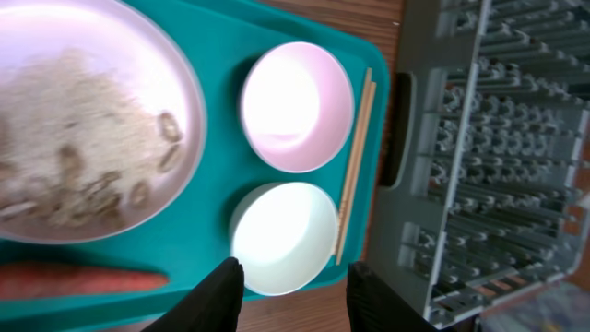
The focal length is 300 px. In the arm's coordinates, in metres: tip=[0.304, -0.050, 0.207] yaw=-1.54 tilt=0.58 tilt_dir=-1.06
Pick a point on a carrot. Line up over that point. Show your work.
Carrot: pixel (31, 279)
Where the gripper would land: (180, 165)
Offset right in the image ≈ -0.110 m
Offset up in the image ≈ -0.074 m
Image right, in the arm's axes = (cos(yaw), sin(yaw)) = (cos(-1.54), sin(-1.54)) = (0.031, -1.000)
Image up, in the arm's axes = (-sin(yaw), cos(yaw)) = (1.000, 0.031)
Move = offset right × image right + offset up × image up = -0.110 × (0.031, -1.000) + (-0.074) × (1.000, 0.031) = (-0.077, 0.108) m
Goal = tip + move = (0.304, -0.050) + (-0.077, 0.108) = (0.227, 0.058) m
Distance to move = √((-0.077)² + 0.108²) = 0.133 m
Already lined up (within 0.02 m)? 0.133 ≥ 0.02, so no
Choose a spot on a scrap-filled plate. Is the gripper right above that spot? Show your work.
Scrap-filled plate: pixel (103, 118)
Where the gripper would land: (180, 165)
Offset right in the image ≈ -0.054 m
Offset up in the image ≈ 0.043 m
Image right, in the arm's axes = (cos(yaw), sin(yaw)) = (cos(-1.54), sin(-1.54)) = (0.031, -1.000)
Image up, in the arm's axes = (-sin(yaw), cos(yaw)) = (1.000, 0.031)
Move = offset right × image right + offset up × image up = -0.054 × (0.031, -1.000) + 0.043 × (1.000, 0.031) = (0.041, 0.055) m
Goal = tip + move = (0.304, -0.050) + (0.041, 0.055) = (0.345, 0.005) m
Distance to move = √(0.041² + 0.055²) = 0.069 m
Lined up (within 0.02 m)? 0.069 ≥ 0.02, so no
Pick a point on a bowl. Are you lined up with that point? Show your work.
Bowl: pixel (298, 97)
Where the gripper would land: (180, 165)
Offset right in the image ≈ 0.123 m
Offset up in the image ≈ 0.061 m
Image right, in the arm's axes = (cos(yaw), sin(yaw)) = (cos(-1.54), sin(-1.54)) = (0.031, -1.000)
Image up, in the arm's axes = (-sin(yaw), cos(yaw)) = (1.000, 0.031)
Move = offset right × image right + offset up × image up = 0.123 × (0.031, -1.000) + 0.061 × (1.000, 0.031) = (0.065, -0.121) m
Goal = tip + move = (0.304, -0.050) + (0.065, -0.121) = (0.369, -0.171) m
Distance to move = √(0.065² + (-0.121)²) = 0.137 m
Lined up (within 0.02 m)? 0.137 ≥ 0.02, so no
